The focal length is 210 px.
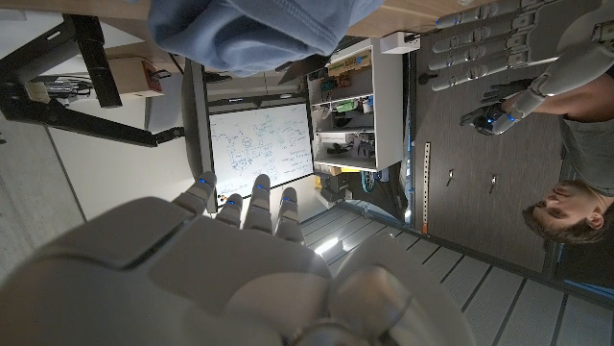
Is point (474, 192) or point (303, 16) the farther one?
point (474, 192)

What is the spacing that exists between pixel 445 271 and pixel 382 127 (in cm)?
119.8

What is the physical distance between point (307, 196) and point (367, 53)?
1.52 meters

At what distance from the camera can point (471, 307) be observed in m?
1.44

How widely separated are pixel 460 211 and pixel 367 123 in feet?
3.48

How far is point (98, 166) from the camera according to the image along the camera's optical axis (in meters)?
1.67

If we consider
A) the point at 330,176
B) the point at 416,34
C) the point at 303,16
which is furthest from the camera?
the point at 330,176

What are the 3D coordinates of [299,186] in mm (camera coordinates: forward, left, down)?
(2525, 35, 95)

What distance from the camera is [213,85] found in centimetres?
178.4

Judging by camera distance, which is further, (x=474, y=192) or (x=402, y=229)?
(x=402, y=229)

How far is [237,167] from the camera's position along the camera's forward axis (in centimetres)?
198.7

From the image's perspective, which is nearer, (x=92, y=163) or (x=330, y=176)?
(x=92, y=163)

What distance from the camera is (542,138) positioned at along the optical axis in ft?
4.35

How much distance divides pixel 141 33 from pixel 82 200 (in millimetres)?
1732

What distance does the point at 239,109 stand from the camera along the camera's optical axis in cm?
190.3

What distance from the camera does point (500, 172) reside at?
4.997 ft

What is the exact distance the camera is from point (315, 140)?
2357 mm

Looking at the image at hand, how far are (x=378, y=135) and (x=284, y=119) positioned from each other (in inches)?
36.33

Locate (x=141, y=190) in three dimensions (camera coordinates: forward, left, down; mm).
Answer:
(1844, 1398, 100)

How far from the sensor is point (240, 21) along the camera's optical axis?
0.697ft

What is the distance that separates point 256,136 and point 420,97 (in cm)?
148.6

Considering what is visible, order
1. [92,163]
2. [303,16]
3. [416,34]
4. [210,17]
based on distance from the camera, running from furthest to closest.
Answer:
[92,163] > [416,34] > [210,17] > [303,16]

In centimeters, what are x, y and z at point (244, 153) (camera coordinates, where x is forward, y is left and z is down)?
(199.4, 55.0, -21.6)
